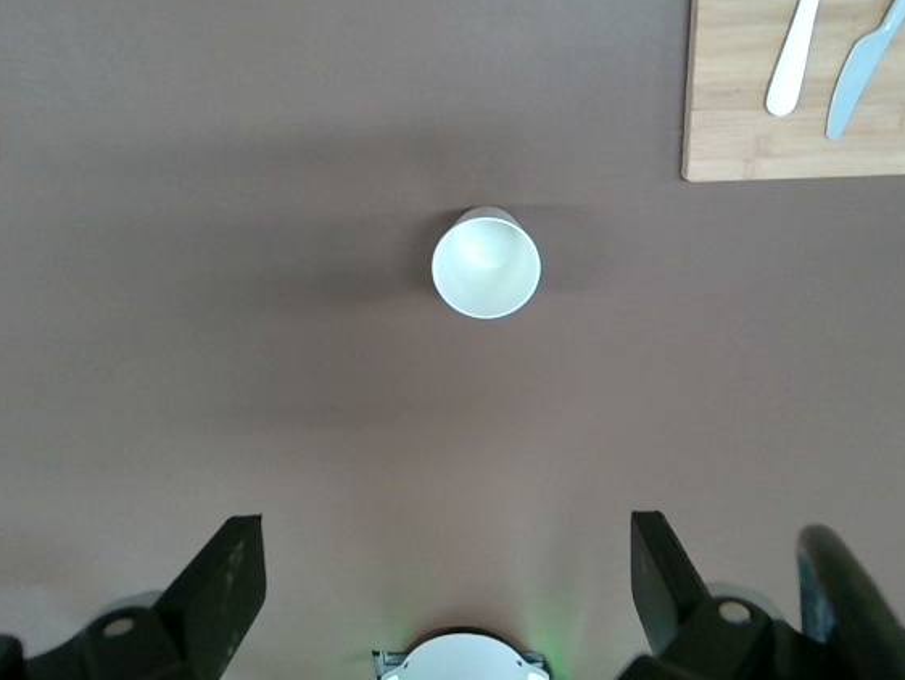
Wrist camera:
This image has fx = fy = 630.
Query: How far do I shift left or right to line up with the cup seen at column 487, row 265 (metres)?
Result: right 0.013 metres
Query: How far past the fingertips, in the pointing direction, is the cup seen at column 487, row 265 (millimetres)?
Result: approximately 325 millimetres
